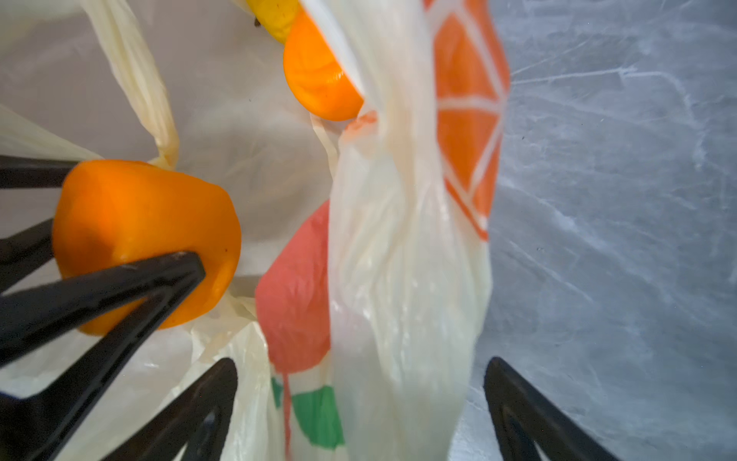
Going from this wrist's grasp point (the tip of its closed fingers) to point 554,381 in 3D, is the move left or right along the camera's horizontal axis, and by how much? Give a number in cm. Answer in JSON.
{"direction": "right", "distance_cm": 11.5}

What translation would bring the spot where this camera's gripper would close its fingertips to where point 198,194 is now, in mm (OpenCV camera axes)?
(-67, -62, 15)

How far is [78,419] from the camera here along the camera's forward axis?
83mm

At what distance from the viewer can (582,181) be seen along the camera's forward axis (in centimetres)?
16.3

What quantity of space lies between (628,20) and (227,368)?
0.292 meters

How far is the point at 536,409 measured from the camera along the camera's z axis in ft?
0.221

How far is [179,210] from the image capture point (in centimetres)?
10.1

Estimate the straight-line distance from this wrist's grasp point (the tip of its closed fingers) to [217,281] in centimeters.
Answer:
7.0

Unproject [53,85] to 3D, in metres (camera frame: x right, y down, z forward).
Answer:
(-0.381, -0.161, 0.321)

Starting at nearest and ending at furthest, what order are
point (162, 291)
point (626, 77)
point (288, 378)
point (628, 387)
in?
point (288, 378) < point (162, 291) < point (628, 387) < point (626, 77)

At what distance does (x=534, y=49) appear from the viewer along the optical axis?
0.181 metres

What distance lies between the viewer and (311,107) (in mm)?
184

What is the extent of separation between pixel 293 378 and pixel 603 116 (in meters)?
0.224

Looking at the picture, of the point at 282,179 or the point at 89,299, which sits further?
the point at 282,179

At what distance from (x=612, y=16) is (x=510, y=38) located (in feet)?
0.202

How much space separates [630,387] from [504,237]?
0.097 m

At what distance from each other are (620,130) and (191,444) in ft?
0.846

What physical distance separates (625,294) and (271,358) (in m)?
0.194

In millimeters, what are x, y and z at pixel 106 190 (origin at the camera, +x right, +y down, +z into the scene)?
(-91, -11, 92)

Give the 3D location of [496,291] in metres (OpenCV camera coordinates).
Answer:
(0.088, 0.041, 0.165)

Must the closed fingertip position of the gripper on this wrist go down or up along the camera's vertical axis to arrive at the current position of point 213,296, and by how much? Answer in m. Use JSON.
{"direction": "up", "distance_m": 0.021}

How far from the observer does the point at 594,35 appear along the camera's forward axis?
0.568ft

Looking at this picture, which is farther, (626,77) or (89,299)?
(626,77)

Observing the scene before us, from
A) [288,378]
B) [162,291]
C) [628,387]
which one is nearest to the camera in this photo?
[288,378]

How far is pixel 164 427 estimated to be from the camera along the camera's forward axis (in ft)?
0.209

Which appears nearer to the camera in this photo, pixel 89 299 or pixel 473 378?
pixel 89 299

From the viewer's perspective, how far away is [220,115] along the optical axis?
0.241 m
